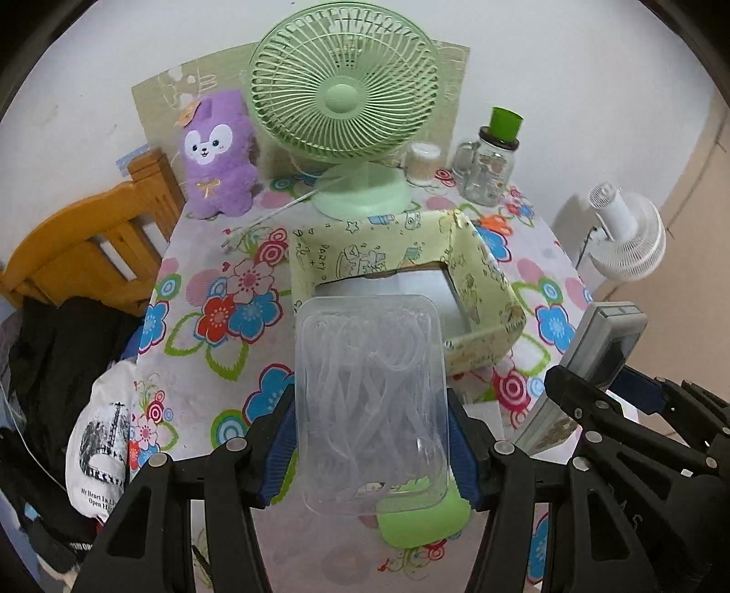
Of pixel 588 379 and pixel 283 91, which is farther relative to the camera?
pixel 283 91

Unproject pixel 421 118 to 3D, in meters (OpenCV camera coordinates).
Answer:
(0.062, -0.231, 0.260)

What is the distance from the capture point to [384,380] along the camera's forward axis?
0.335 ft

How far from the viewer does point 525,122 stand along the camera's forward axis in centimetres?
42.5

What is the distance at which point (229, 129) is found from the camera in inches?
12.51

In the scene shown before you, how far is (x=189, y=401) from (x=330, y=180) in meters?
0.395

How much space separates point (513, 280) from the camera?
1.210ft

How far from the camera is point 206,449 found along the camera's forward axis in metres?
0.241

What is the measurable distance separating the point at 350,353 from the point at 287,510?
219 millimetres

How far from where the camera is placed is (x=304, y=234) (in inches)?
10.56

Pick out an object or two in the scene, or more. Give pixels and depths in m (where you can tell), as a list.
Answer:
- tub (370, 392): 0.101 m
- green fan (342, 100): 0.213 m
- open yellow patterned box (483, 282): 0.273 m
- glass mug-jar (490, 170)
- purple plush toy (218, 155): 0.332 m

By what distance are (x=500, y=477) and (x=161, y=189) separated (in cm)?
59.7

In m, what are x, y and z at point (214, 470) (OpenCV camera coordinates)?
(-0.042, 0.042, 0.061)

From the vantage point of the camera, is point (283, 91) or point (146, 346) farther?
point (146, 346)

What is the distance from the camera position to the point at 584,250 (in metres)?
0.595

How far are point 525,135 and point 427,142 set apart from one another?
0.244m

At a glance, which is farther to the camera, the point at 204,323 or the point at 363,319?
the point at 204,323

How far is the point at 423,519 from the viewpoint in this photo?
0.212 m
